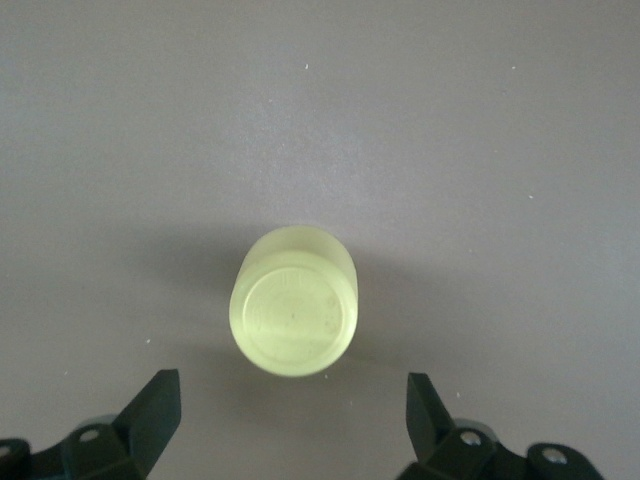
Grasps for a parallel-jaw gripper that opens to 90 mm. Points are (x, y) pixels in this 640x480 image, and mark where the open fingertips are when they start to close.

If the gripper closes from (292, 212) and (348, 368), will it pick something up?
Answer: Yes

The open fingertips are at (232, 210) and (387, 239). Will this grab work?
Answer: No

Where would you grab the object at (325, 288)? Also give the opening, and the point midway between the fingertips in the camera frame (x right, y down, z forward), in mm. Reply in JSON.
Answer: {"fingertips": [[219, 287], [372, 315]], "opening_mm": 79, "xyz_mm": [-13, 30, 195]}

